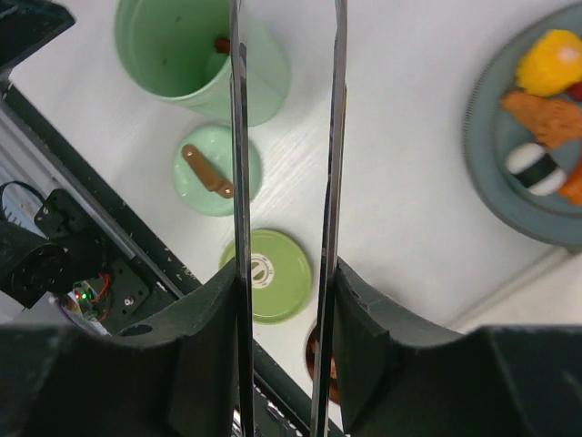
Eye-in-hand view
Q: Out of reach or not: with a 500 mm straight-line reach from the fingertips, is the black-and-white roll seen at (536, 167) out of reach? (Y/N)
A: N
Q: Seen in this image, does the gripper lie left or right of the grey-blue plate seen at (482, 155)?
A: left
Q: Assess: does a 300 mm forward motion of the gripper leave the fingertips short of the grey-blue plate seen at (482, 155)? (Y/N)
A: N
